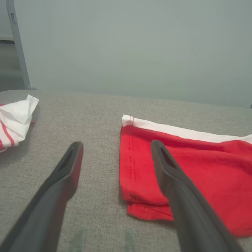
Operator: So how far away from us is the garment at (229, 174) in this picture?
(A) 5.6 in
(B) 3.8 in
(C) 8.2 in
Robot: (C)
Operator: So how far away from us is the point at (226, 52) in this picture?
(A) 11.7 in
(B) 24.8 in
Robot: (B)
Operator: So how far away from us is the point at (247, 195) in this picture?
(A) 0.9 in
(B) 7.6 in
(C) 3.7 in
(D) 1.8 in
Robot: (B)
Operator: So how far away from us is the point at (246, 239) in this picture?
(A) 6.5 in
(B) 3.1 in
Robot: (A)
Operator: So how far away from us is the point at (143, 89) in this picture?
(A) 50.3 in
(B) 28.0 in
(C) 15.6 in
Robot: (B)
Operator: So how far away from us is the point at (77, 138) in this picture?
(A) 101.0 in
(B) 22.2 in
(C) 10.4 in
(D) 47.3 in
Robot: (C)
